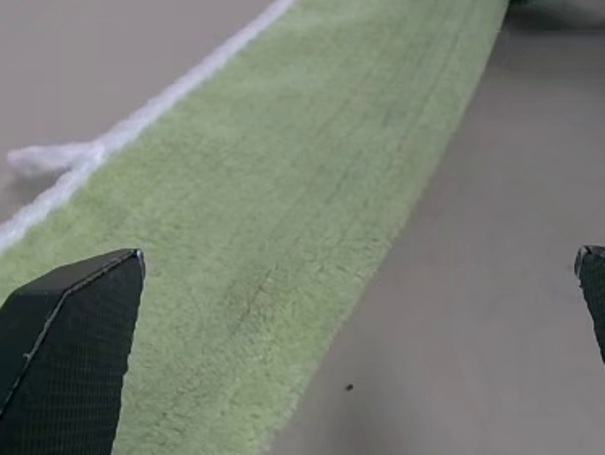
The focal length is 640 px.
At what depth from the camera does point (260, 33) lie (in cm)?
30.8

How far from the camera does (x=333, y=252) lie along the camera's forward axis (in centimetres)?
19.5

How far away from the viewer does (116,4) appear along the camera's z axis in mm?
357

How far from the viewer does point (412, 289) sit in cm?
18.6

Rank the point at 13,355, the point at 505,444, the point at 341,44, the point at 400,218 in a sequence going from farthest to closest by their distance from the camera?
the point at 341,44, the point at 400,218, the point at 505,444, the point at 13,355

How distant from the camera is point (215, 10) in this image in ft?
1.115

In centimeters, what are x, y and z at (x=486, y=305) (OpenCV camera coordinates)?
(5.2, 2.2, 18.1)

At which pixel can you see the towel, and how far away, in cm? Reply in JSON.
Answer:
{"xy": [273, 215], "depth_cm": 20.8}

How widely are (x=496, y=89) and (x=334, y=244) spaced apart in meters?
0.113

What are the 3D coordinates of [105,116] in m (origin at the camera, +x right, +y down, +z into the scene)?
(-0.083, -0.047, 0.266)

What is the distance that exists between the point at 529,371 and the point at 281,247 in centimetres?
7.9

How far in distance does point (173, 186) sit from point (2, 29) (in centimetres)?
19.2

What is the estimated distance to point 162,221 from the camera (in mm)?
209

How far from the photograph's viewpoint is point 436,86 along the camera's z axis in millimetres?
257

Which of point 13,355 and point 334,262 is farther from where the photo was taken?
point 334,262

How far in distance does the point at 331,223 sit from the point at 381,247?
0.059 feet

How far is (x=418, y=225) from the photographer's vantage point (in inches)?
8.12

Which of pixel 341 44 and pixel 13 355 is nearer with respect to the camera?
pixel 13 355
